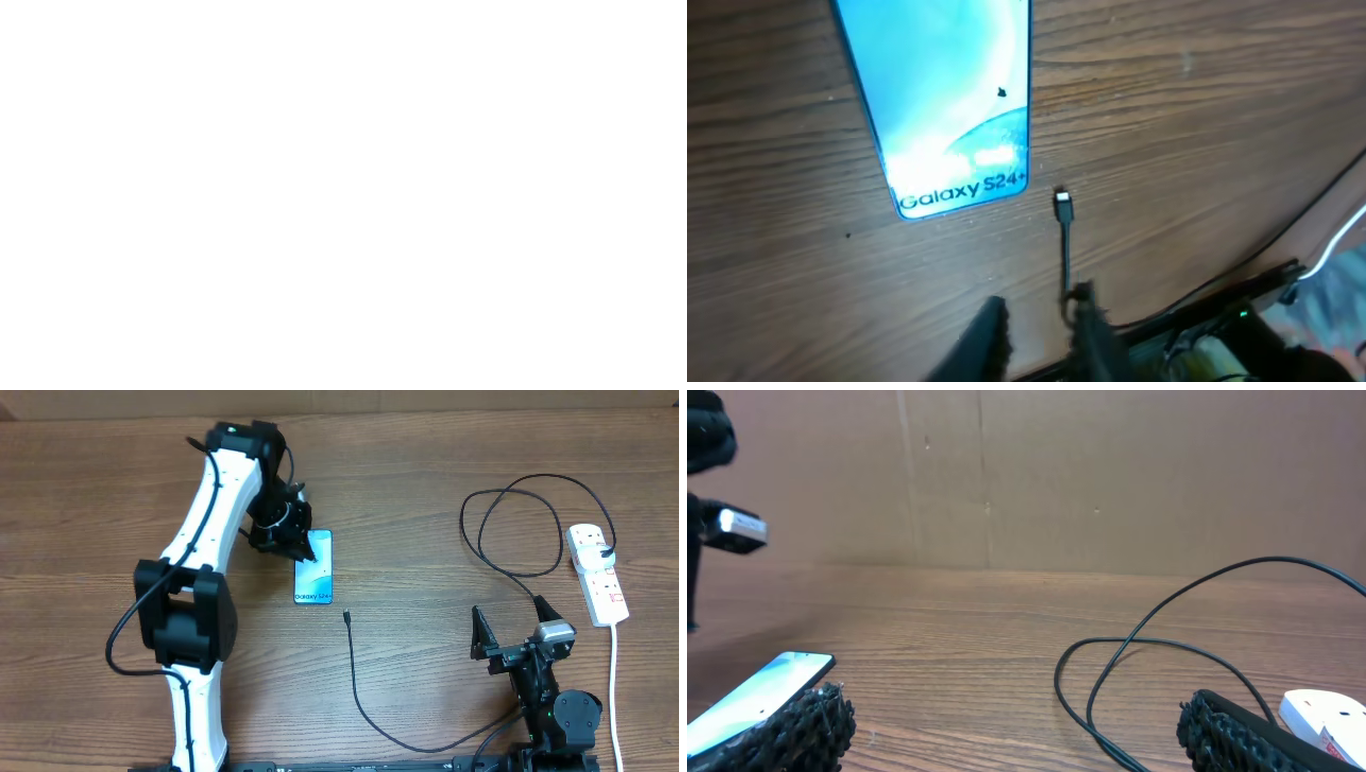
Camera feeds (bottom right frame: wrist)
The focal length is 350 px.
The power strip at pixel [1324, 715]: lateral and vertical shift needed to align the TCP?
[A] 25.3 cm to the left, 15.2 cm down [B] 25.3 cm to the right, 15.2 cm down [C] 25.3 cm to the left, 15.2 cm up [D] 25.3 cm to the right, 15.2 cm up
[B]

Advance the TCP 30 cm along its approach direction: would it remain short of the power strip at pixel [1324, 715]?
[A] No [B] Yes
[A]

